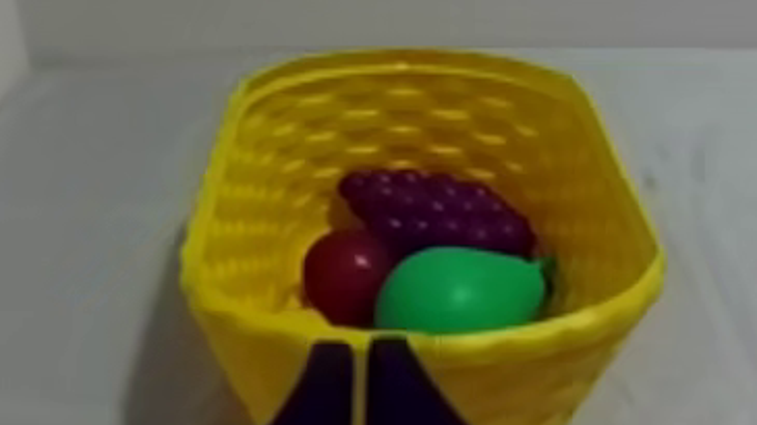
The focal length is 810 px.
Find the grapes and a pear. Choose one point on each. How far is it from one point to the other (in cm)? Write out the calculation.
Grapes: at (436, 210), depth ~ 41.8 cm
Pear: at (463, 289), depth ~ 34.6 cm
Offset in the image plane ~ 3.2 cm
Depth offset = 41.8 - 34.6 = 7.2 cm
Distance = sqrt(offset in the image plane**2 + depth offset**2) = sqrt(3.2**2 + 7.2**2) = 7.9 cm
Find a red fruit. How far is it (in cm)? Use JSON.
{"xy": [345, 276], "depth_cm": 39.2}
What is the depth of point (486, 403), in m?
0.265
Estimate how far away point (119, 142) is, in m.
0.594
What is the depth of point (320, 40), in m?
0.700
